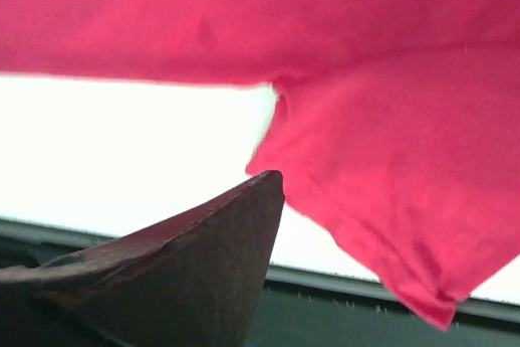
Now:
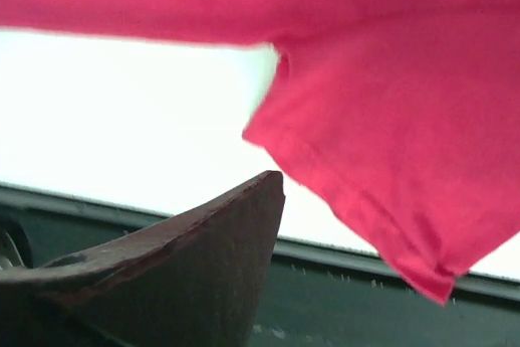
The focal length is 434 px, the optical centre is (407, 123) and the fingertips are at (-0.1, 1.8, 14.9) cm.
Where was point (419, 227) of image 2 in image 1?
[418, 255]
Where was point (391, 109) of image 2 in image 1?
[386, 143]
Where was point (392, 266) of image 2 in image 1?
[393, 292]
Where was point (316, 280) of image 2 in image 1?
[322, 306]
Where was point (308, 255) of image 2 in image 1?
[313, 283]
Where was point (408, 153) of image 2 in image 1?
[405, 184]
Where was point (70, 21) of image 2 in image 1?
[80, 66]
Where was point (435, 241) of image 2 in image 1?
[435, 268]
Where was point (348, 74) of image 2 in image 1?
[344, 112]
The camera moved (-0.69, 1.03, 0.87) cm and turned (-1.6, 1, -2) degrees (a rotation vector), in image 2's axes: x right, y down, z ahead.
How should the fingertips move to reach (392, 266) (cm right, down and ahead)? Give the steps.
In image 1: (393, 292)
Lens distortion: small, but the point shifts too little to triangulate reliably
Estimated depth ~ 25.5 cm
Right of the camera = (x - centre x) * depth / focal length = (392 - 407) * 25.5 / 434 = -0.9 cm
Down from the camera = (y - centre y) * depth / focal length = (266 - 123) * 25.5 / 434 = 8.4 cm
Offset = (right, down, depth) - fingertips = (-0.9, 8.4, 25.5) - (-0.1, 1.8, 14.9) = (-0.8, 6.6, 10.6) cm
If I closed now, would that point be between the fingertips? no
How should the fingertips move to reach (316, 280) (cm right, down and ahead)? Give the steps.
In image 1: (322, 306)
Lens distortion: small
Without the rotation = (322, 306) rotated by (1.6, -1, 2) degrees = (309, 289)
Shift in y = 289 - 280 = 9 px, too small to triangulate
Estimated depth ~ 29.3 cm
Right of the camera = (x - centre x) * depth / focal length = (316 - 407) * 29.3 / 434 = -6.1 cm
Down from the camera = (y - centre y) * depth / focal length = (280 - 123) * 29.3 / 434 = 10.6 cm
Offset = (right, down, depth) - fingertips = (-6.1, 10.6, 29.3) - (-0.1, 1.8, 14.9) = (-6.0, 8.8, 14.4) cm
If I closed now, would that point be between the fingertips? no
